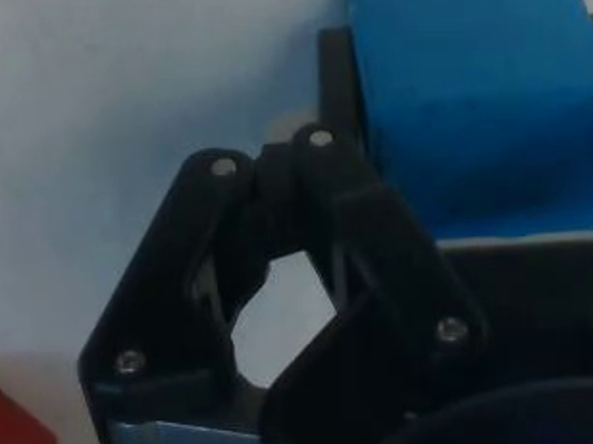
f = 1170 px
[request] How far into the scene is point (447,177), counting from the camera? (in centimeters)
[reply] 22.5
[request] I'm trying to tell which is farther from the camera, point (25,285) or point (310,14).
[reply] point (25,285)
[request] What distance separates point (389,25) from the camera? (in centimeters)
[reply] 24.1
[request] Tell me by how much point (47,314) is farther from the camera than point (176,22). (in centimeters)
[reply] 6.3
